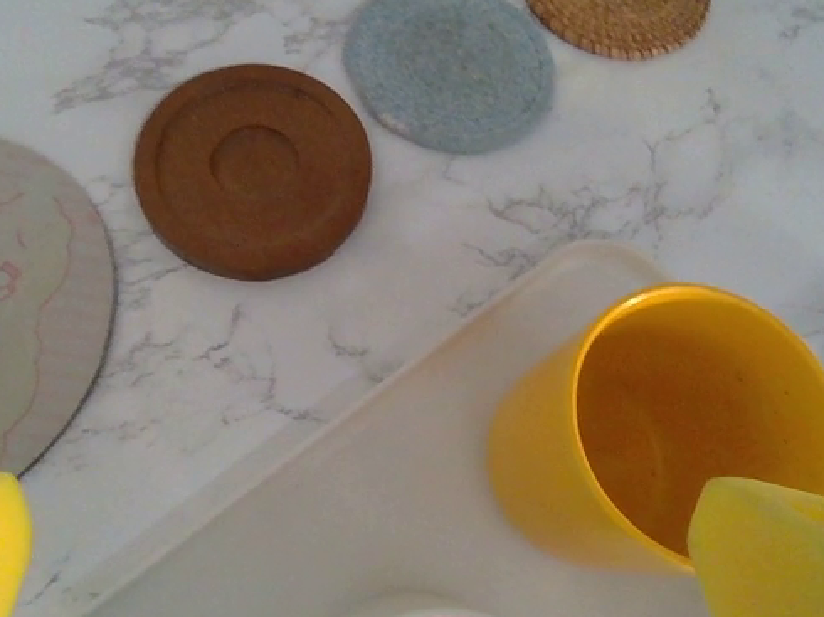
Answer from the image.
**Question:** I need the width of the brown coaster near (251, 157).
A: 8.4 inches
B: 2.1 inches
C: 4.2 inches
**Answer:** C: 4.2 inches

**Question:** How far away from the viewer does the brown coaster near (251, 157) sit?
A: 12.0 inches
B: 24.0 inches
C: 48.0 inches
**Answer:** A: 12.0 inches

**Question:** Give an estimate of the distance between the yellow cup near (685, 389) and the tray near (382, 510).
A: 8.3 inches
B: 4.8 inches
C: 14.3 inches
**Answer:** B: 4.8 inches

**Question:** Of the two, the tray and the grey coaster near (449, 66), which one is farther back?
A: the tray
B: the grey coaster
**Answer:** B: the grey coaster

